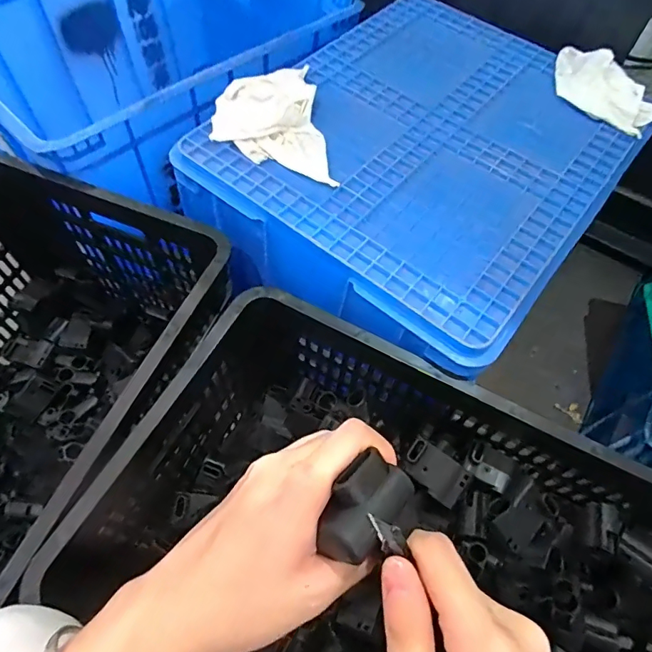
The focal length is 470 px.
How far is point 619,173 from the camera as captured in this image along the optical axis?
60.4 cm

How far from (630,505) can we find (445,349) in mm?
264

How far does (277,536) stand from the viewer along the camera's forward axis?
0.632 feet

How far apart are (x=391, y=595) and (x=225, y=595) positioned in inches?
2.62

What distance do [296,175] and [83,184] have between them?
0.279 m

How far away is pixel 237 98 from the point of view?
594mm

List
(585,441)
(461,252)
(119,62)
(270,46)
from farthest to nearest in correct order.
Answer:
(119,62) → (270,46) → (461,252) → (585,441)

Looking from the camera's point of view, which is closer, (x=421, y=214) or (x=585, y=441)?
(x=585, y=441)

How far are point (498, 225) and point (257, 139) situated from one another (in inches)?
12.06

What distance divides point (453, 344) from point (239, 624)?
339 millimetres

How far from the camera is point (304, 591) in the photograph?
0.631 feet

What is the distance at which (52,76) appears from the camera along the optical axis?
0.904 m

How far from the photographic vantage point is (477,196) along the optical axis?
567 millimetres

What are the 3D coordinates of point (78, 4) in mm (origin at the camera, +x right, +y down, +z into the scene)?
(-449, -582, 849)

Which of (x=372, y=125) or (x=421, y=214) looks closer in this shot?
(x=421, y=214)

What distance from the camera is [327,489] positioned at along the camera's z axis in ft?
0.653

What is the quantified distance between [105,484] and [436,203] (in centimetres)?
45.7

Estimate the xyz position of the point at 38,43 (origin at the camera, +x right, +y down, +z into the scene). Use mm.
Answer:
(-518, -510, 846)

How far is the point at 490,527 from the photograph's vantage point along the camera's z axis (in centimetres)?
47.0

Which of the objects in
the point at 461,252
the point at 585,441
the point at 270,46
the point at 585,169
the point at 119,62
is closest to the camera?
the point at 585,441

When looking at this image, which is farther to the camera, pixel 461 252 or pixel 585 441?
pixel 461 252

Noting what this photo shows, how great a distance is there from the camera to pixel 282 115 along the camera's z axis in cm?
56.8

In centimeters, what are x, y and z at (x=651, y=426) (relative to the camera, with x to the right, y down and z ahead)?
(40.7, 12.5, 58.6)
